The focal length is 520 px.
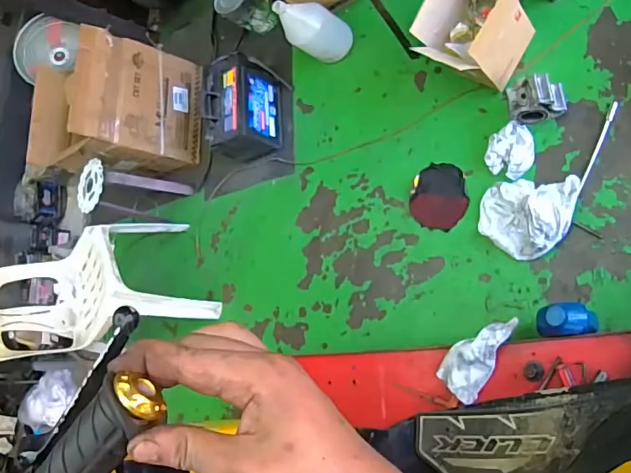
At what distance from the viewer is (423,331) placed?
4.169 ft

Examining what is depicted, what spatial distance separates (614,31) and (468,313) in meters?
0.786

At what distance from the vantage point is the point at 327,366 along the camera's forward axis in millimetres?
1255

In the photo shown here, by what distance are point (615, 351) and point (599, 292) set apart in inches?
7.12

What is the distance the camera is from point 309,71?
5.471 ft

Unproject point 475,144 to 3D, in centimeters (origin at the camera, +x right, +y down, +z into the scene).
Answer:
(40.1, -23.5, 124.0)

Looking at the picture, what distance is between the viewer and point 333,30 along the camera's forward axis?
1.459m

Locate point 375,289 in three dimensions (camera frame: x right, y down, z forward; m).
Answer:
(0.163, 0.140, 1.388)

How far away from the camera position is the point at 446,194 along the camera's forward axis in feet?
4.227

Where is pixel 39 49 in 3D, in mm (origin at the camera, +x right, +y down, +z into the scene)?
(-1261, -920, 2071)

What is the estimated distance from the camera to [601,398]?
0.595 meters

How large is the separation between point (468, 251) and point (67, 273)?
136.5 centimetres

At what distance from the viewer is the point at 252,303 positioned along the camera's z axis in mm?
1680

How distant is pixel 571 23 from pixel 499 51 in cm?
21.5

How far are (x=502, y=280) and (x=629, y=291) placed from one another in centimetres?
31.1

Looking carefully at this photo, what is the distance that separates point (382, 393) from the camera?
3.815 feet

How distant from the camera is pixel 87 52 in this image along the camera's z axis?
5.268ft
